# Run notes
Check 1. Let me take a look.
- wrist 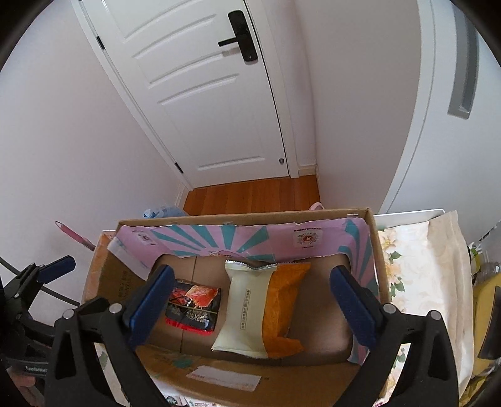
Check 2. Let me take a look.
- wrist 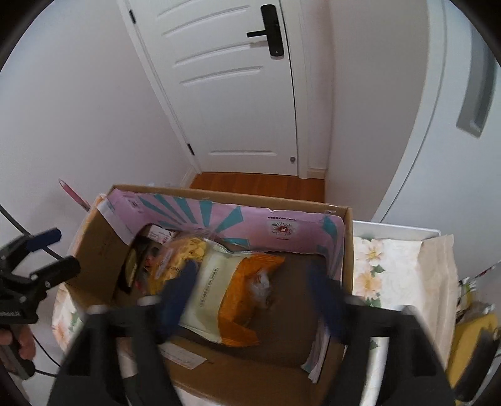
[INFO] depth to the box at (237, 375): 11.8 cm
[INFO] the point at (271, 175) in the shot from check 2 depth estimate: 134.9 cm
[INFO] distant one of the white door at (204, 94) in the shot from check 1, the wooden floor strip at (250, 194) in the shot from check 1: the wooden floor strip
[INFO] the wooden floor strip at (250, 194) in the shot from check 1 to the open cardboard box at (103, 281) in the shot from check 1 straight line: 116.8 cm
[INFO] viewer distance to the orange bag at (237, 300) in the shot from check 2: 16.6 cm
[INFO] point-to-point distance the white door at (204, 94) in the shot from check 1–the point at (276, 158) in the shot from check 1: 60.0 cm
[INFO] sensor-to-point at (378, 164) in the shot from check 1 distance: 23.5 cm
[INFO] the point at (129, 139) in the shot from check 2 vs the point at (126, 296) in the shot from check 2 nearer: the point at (126, 296) in the shot from check 2
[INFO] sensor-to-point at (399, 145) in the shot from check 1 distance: 16.1 cm
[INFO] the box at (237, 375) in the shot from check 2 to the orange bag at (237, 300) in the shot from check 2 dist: 7.3 cm
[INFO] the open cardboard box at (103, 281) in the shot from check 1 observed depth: 18.9 cm
